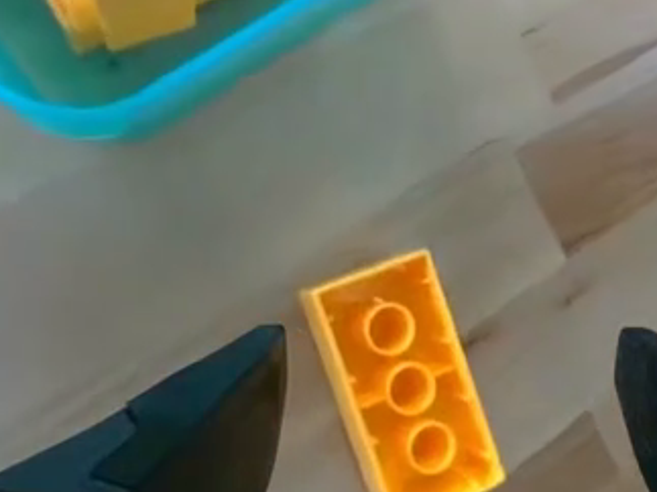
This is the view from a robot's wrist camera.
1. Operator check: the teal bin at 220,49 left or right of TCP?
Left.
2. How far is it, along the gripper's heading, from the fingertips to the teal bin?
About 18 millimeters.
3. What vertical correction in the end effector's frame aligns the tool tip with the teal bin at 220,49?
Up by 49 millimeters.
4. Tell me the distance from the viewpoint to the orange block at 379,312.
About 166 millimeters.
